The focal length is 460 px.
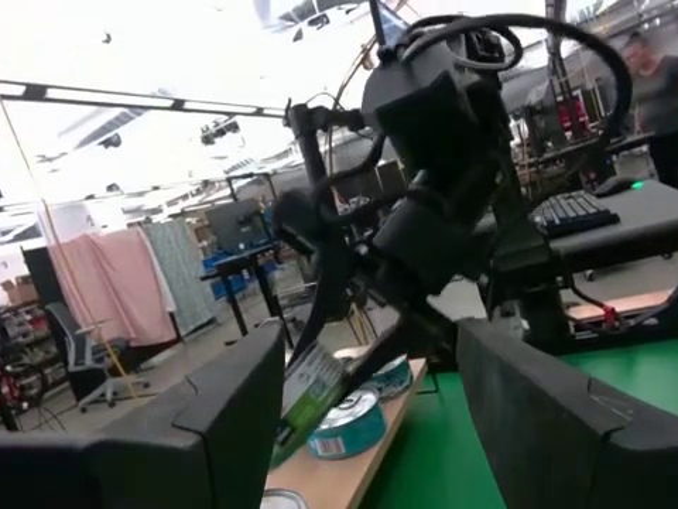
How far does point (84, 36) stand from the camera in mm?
3204

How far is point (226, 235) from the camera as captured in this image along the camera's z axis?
4.487 meters

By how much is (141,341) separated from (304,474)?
204.96 inches

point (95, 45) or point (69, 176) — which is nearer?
point (95, 45)

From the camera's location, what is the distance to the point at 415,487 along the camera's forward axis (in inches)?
16.73

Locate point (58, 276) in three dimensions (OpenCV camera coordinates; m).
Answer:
(-2.888, 0.226, 4.634)

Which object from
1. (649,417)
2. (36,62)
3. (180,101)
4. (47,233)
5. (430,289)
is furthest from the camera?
(47,233)

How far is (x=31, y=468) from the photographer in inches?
1.35

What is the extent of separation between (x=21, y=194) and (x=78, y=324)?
143.3cm

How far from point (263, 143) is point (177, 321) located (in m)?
2.362

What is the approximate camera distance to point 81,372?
4.467 m

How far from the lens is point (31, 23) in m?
2.978

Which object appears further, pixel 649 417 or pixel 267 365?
pixel 267 365

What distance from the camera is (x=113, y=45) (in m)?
3.356

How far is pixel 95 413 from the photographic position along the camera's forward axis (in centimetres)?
414.3

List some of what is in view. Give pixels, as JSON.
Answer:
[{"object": "person", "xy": [667, 99]}]

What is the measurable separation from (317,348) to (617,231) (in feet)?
2.509

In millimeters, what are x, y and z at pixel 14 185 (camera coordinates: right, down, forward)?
(-3256, -688, 4507)
